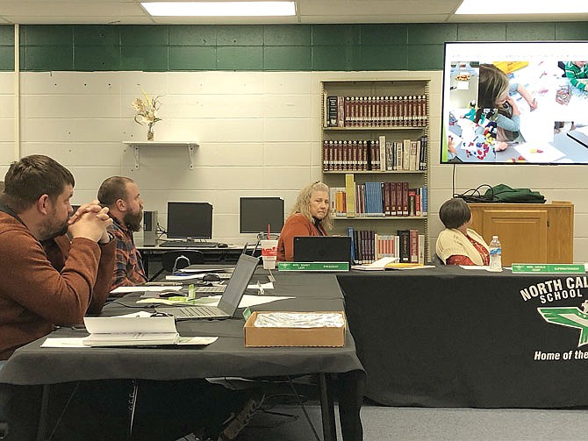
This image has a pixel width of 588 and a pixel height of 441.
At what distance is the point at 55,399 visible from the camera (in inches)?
95.3

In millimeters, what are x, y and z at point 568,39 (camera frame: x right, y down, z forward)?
(2510, -1655, 6801)

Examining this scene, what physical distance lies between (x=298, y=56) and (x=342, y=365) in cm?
521

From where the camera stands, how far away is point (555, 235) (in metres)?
6.22

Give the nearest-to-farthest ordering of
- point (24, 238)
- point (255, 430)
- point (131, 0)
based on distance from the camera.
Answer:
point (24, 238), point (255, 430), point (131, 0)

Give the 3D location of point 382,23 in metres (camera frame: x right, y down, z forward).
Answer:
(0.81, -1.82, 6.84)

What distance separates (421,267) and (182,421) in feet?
6.97

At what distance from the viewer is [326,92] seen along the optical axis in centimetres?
673

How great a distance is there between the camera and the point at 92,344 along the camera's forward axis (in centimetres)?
211

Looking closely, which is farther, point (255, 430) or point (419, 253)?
point (419, 253)

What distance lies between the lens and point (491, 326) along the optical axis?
13.1ft

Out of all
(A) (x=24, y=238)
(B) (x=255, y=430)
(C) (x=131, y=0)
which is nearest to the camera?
(A) (x=24, y=238)

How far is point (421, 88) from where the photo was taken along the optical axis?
678cm

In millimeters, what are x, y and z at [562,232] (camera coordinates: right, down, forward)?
(2249, 103, 6211)

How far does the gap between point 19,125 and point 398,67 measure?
3.60 m

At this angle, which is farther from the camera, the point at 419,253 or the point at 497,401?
the point at 419,253

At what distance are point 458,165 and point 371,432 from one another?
374cm

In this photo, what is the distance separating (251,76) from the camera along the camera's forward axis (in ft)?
22.7

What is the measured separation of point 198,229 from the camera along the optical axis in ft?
21.9

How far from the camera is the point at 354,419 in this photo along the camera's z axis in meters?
2.30

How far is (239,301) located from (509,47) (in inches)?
180

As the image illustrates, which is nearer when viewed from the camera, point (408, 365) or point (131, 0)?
point (408, 365)

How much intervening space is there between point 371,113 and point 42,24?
3.17 metres
